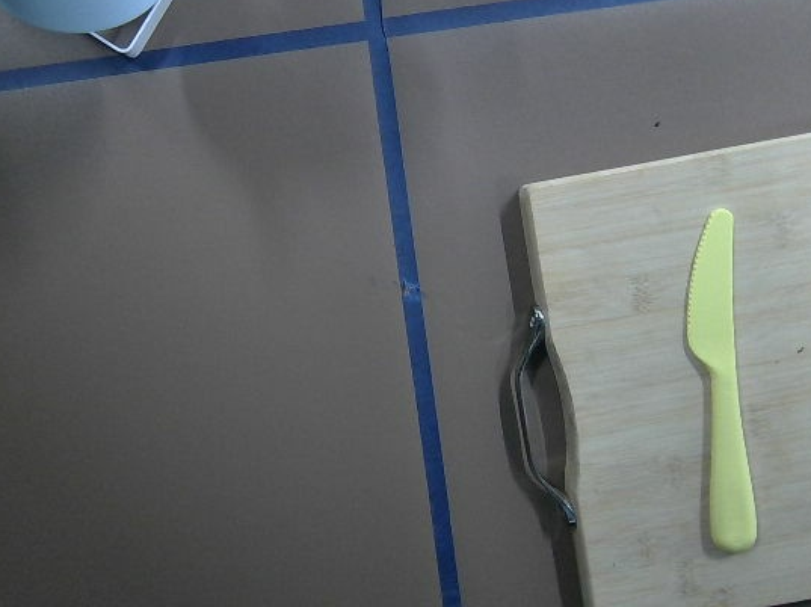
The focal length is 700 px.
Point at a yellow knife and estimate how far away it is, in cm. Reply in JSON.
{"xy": [721, 382], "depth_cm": 34.6}
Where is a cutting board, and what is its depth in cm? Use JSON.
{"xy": [680, 337], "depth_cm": 34.7}
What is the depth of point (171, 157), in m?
0.357
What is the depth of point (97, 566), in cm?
36.4
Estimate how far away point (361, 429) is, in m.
0.364
